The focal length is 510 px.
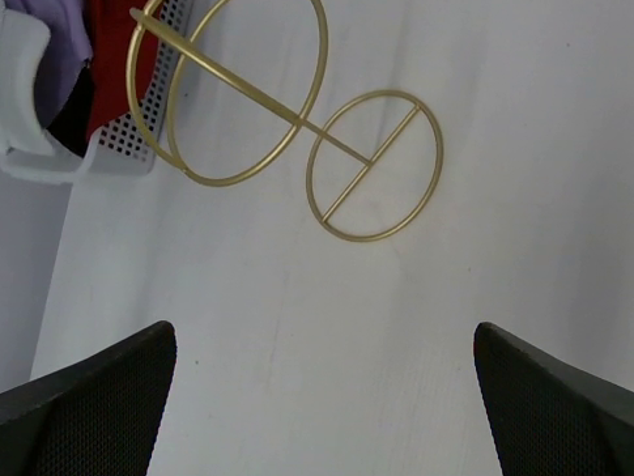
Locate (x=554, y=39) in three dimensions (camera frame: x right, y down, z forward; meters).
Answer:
(0.185, -0.154, 0.399)

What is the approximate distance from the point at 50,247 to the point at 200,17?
0.446 meters

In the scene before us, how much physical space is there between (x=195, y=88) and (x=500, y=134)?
16.30 inches

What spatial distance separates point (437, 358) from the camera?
0.403 meters

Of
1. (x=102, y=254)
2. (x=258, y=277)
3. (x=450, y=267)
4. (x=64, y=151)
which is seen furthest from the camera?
(x=102, y=254)

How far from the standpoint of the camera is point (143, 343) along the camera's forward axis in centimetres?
12.3

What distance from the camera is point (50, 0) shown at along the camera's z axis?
0.578 meters

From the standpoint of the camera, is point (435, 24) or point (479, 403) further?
point (435, 24)

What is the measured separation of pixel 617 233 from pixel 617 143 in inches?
2.56

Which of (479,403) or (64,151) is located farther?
(64,151)

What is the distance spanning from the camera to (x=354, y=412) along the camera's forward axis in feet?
1.435

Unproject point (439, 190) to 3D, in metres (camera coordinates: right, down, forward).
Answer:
(0.104, -0.040, 0.433)

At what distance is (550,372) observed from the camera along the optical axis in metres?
0.100

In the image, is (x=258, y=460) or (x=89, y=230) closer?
(x=258, y=460)

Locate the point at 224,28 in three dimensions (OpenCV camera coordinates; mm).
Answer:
(-116, -263, 659)

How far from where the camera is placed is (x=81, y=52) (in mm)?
585

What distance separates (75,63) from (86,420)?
0.597m

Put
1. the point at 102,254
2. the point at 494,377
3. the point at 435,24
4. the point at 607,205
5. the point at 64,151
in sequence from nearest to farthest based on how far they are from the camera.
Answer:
the point at 494,377
the point at 607,205
the point at 435,24
the point at 64,151
the point at 102,254

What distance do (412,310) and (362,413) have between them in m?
0.100

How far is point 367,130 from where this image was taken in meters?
0.492

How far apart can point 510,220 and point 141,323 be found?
465 mm

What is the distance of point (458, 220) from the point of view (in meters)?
0.417

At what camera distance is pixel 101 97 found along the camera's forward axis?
1.923 feet
